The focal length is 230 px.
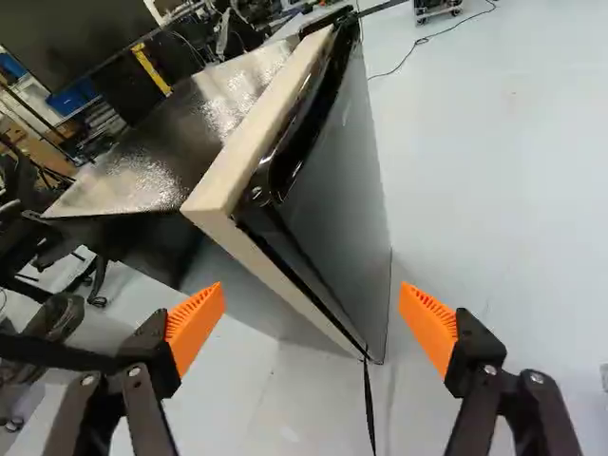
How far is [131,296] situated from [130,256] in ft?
4.383

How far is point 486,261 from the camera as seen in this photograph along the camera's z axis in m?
0.825

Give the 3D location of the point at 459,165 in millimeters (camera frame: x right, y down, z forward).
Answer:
(729, -357, 1125)

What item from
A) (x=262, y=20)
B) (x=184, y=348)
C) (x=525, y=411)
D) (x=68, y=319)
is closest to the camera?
(x=525, y=411)

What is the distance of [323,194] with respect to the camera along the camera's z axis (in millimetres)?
254

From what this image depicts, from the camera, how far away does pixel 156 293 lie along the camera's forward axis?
1.300 m

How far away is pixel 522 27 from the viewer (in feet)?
5.602

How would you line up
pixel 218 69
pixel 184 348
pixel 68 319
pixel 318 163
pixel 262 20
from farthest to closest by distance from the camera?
pixel 262 20
pixel 68 319
pixel 218 69
pixel 318 163
pixel 184 348

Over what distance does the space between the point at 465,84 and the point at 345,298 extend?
1.896m

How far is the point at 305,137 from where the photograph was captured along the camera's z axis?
0.739 ft

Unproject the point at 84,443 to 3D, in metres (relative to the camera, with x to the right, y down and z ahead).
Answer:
(-0.083, 0.075, 0.077)

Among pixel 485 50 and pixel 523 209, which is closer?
pixel 523 209

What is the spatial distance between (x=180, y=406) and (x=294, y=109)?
1.142 meters

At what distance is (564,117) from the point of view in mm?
1088

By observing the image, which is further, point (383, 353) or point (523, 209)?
point (523, 209)

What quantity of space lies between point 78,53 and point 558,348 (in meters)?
4.590

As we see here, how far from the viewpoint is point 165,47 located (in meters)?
3.268

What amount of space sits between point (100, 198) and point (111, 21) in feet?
12.740

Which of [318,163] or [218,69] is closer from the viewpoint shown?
[318,163]

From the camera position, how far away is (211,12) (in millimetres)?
4519

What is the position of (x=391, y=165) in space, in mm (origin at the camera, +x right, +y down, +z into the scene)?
(446, -405, 1283)

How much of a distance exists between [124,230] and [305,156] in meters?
0.237

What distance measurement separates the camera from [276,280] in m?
0.289
